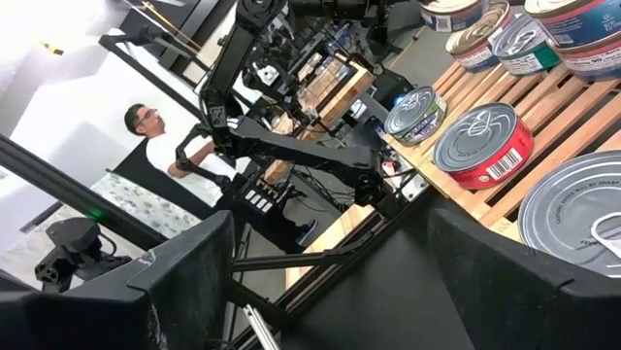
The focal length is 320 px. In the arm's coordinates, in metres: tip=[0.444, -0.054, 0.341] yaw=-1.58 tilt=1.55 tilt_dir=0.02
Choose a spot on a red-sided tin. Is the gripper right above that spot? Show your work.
Red-sided tin: pixel (482, 146)
Going straight down, the gripper lands: below the picture
Offset right in the picture ≈ 0.082 m
Offset up in the picture ≈ 0.184 m
Picture right, in the arm's axes = (cos(yaw), sin(yaw)) = (cos(-1.58), sin(-1.58)) = (-0.009, -1.000)
Picture up, in the arm's axes = (-sin(yaw), cos(yaw)) = (1.000, -0.009)
Move = offset right × picture right + offset up × picture up = 0.082 × (-0.009, -1.000) + 0.184 × (1.000, -0.009) = (0.183, -0.084) m
Target = tip + move = (0.444, -0.054) + (0.183, -0.084) = (0.627, -0.138) m
Length of the move = √(0.183² + (-0.084)²) = 0.201 m
Lined up (within 0.02 m)? 0.201 ≥ 0.02, so no
